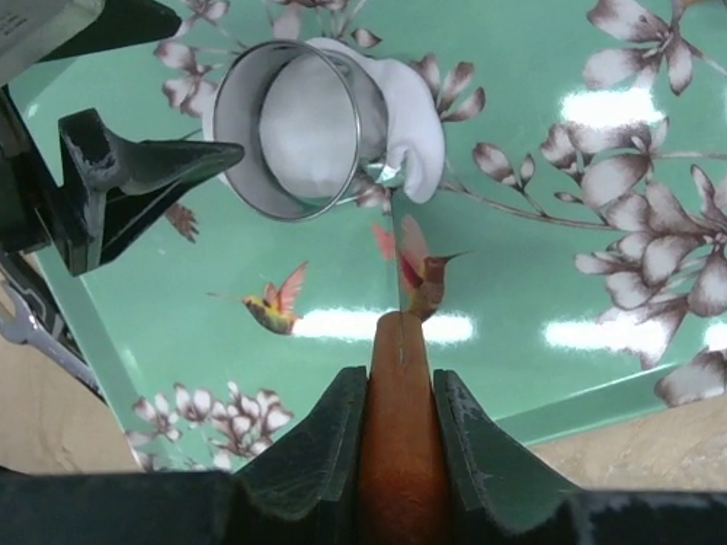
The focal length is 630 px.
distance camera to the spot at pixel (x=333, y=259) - 343 mm
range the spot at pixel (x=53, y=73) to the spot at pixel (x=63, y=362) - 204 mm
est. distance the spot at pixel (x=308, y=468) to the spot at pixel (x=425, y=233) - 237 mm
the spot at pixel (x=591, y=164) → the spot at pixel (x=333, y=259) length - 142 mm
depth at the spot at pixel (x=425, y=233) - 315 mm
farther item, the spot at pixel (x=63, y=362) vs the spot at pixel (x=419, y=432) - the spot at pixel (x=63, y=362)
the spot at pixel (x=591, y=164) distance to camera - 270 mm
